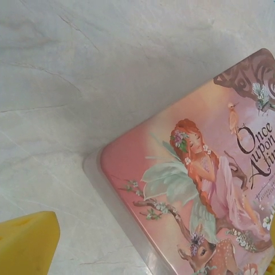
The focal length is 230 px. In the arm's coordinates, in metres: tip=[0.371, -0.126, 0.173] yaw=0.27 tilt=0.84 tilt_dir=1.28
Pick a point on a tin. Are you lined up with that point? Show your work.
Tin: pixel (212, 172)
Spot straight below the gripper: (84, 204)
Offset right in the picture: about 0.086 m
Offset up in the picture: about 0.028 m
Picture right, in the arm's axes = (cos(yaw), sin(yaw)) = (cos(0.27), sin(0.27)) = (0.964, 0.267)
Picture up, in the arm's axes = (-sin(yaw), cos(yaw)) = (-0.267, 0.964)
Move = offset right * picture right + offset up * picture up = 0.086 * (0.964, 0.267) + 0.028 * (-0.267, 0.964) = (0.075, 0.050) m
New position = tip + move = (0.371, -0.126) + (0.075, 0.050) = (0.446, -0.076) m
Length of the move = sqrt(0.075^2 + 0.050^2) = 0.090 m
Lined up (within 0.02 m)? 0.090 >= 0.02, so no
